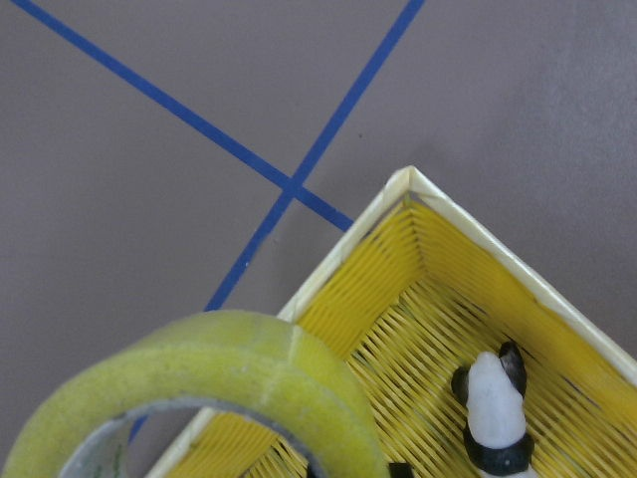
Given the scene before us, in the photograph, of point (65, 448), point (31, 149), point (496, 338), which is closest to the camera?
point (65, 448)

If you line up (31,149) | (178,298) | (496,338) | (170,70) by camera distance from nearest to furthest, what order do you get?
(496,338) → (178,298) → (170,70) → (31,149)

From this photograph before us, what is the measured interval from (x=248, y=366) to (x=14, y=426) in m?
0.41

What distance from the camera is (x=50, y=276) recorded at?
1.334 ft

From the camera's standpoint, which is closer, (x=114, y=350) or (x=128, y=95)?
(x=114, y=350)

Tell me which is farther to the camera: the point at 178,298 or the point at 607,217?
the point at 178,298

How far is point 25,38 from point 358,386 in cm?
49.9

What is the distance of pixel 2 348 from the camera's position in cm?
41.1

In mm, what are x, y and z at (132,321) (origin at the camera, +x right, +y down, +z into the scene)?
(-154, 69, 380)

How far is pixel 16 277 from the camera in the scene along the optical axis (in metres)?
0.42

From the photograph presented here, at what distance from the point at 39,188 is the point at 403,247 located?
13.62 inches

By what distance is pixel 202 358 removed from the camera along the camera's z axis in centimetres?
10.4

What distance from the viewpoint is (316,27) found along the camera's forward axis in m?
0.37

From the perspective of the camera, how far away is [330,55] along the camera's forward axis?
0.36 meters

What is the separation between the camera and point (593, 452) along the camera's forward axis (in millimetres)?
277

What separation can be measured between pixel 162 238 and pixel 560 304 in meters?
0.30

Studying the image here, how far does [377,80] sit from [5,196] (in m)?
0.36

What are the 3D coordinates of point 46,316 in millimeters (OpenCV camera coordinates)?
(-239, 69, 403)

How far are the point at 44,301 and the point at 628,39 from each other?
1.644 feet

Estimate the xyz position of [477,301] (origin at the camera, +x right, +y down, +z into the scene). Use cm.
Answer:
(9.9, 4.0, 28.7)

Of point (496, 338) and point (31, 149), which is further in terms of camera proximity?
point (31, 149)

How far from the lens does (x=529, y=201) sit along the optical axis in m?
0.32

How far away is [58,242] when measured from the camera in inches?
16.10
